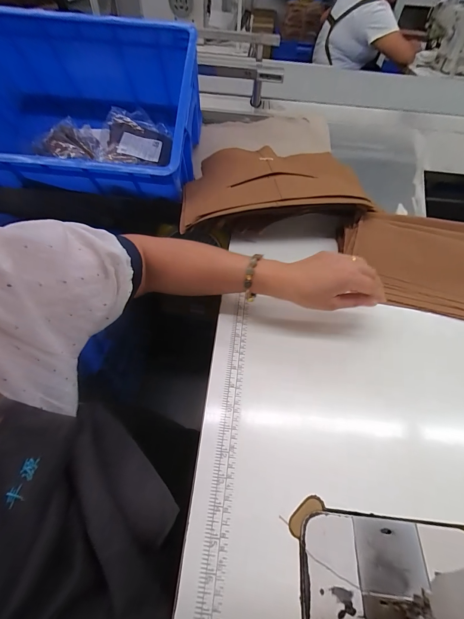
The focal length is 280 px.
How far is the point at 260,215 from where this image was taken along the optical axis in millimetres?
521

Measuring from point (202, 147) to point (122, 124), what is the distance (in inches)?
8.18

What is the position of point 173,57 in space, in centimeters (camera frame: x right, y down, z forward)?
(-13.1, -56.0, 62.5)

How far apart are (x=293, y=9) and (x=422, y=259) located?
2133 mm

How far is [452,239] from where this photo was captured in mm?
484

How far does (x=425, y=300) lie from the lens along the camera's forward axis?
45.6cm

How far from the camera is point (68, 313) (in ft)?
0.955

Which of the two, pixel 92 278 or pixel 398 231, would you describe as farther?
pixel 398 231

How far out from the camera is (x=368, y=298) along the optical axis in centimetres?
37.7

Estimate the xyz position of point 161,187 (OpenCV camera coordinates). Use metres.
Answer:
(-0.141, -0.247, 0.567)

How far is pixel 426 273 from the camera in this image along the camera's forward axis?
477mm

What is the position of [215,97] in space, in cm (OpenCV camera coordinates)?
(-4.7, -58.8, 78.1)

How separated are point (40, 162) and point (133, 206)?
0.177m

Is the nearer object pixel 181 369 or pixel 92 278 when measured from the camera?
pixel 92 278

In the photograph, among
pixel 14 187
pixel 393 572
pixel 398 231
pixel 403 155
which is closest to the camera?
pixel 393 572

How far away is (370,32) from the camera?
4.539ft

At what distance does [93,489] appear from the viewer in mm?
362

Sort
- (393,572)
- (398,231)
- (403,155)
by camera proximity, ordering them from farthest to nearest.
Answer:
(403,155)
(398,231)
(393,572)

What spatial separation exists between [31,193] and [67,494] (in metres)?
0.587

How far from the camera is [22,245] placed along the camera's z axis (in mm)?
251

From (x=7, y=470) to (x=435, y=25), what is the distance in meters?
2.278

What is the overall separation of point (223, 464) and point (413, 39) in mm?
2184

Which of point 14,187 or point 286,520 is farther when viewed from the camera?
point 14,187
